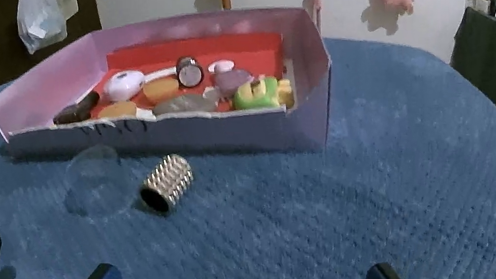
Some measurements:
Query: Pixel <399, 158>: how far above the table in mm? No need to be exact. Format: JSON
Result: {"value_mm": 0}
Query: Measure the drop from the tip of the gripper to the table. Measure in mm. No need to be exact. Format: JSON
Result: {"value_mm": 16}
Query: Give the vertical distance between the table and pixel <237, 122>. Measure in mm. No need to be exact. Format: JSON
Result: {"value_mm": 31}
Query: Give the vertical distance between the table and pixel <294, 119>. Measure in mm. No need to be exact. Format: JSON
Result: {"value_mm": 31}
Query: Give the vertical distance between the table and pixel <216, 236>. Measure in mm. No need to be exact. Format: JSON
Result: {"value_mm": 0}
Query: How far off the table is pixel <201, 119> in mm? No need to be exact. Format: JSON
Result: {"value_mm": 35}
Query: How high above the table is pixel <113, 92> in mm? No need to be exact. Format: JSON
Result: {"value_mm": 17}
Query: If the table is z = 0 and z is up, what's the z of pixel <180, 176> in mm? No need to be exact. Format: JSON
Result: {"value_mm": 19}
